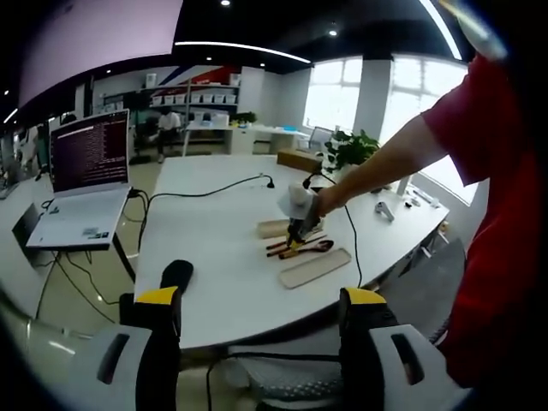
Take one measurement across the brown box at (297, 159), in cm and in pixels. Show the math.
Actual size ≈ 31.0 cm
Edge pixels: (277, 154), (321, 166)
Size in the image = √((321 − 277)² + (166 − 154)²) = 46 px
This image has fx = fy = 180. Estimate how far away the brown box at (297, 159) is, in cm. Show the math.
Depth = focal length × actual size ÷ size in the image = 180 × 31.0 ÷ 46 = 121.3 cm
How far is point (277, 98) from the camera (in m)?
4.909
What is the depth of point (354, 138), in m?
1.106
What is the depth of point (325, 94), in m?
3.577
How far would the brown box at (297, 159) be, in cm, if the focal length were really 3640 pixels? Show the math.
Depth = focal length × actual size ÷ size in the image = 3640 × 31.0 ÷ 46 = 2453.0 cm
